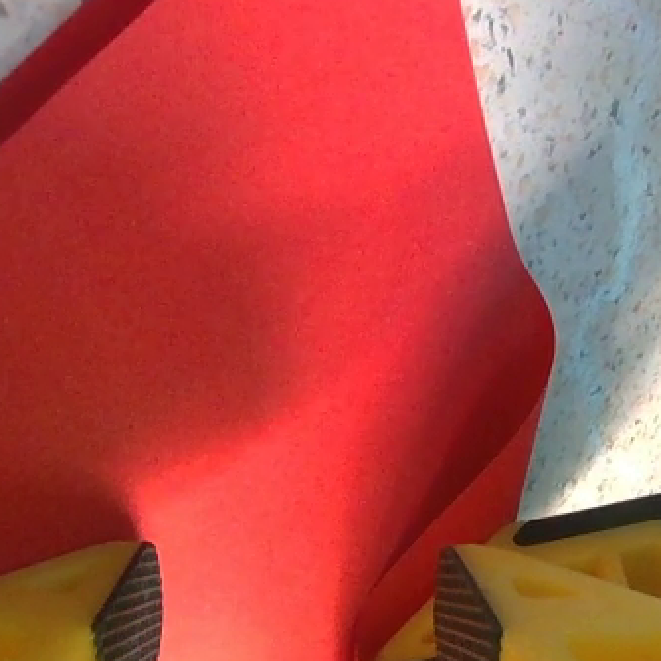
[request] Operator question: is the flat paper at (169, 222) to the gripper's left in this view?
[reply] Yes
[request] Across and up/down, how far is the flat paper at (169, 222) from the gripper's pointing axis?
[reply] 14 mm left, 43 mm up
